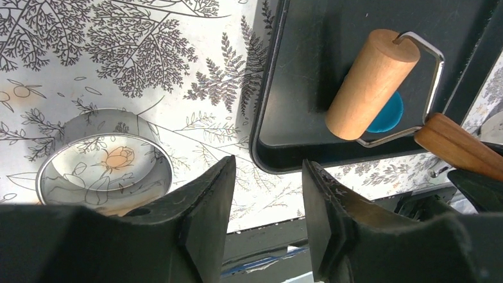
**Question:** Would the black tray at (x=461, y=9) appear on the left or right if this photo were shown unmirrored? Answer in JSON.
**Answer:** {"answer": "right"}

**Question:** Turn the image a quarter turn counterclockwise. Which of the rolling pin at (x=386, y=61) or the roller handle at (x=443, y=138) would then be further right? Answer in JSON.
**Answer:** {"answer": "the roller handle"}

